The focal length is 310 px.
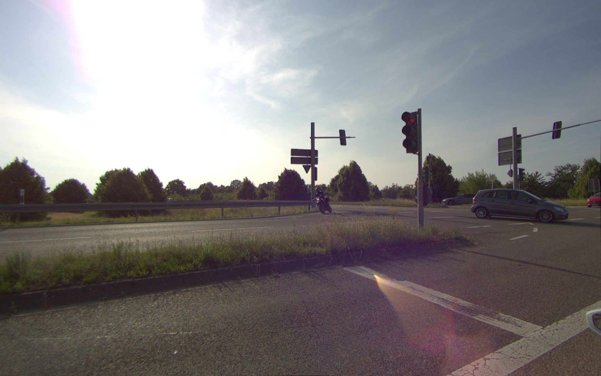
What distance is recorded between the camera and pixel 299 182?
67.1 meters

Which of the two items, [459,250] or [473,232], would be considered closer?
[459,250]

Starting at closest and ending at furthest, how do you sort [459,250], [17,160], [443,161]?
[459,250] → [17,160] → [443,161]

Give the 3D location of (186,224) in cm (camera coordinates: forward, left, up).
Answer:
(1176, 446, -125)

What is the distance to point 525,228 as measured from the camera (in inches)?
464

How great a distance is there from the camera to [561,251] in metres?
7.51

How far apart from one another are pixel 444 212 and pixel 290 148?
1350 cm

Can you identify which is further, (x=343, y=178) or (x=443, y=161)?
(x=343, y=178)

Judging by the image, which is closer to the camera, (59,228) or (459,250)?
(459,250)

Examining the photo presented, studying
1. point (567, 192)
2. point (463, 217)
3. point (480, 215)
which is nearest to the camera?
point (463, 217)

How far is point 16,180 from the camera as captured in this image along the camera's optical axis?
24.4 meters

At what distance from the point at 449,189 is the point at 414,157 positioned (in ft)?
142

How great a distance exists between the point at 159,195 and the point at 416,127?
2201 inches

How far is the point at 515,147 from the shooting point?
29729 mm

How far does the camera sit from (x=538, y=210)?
15317 mm

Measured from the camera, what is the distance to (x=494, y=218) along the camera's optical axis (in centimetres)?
1518

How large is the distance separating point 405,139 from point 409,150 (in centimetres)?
34

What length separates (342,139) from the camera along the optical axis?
28232 mm

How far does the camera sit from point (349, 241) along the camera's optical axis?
7144 millimetres

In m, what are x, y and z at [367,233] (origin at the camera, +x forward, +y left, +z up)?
(7.76, -1.62, -1.04)

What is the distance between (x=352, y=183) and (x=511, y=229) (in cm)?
4431

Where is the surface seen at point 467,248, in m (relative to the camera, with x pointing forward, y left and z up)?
(7.74, -4.14, -1.40)

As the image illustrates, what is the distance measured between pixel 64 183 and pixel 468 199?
272 feet
